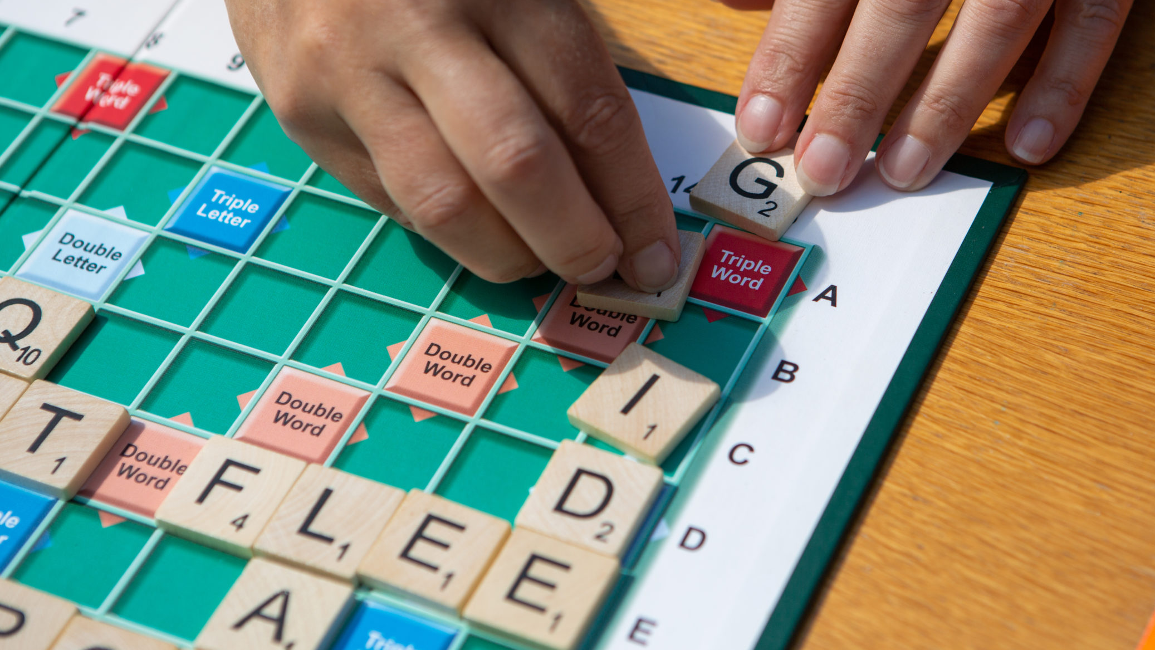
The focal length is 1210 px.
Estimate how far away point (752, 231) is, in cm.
28.0
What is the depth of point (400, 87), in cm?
25.4
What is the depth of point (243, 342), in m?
0.27
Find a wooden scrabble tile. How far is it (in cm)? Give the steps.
Location: (275, 617)
Edges: (194, 642), (351, 596)
Size in pixels = sqrt((351 - 194)**2 + (642 - 596)**2) = 164 px
True size ~ 3.1 cm
Distance = focal length * true size / size in pixels = 1210 * 3.1 / 164 = 22.9 cm
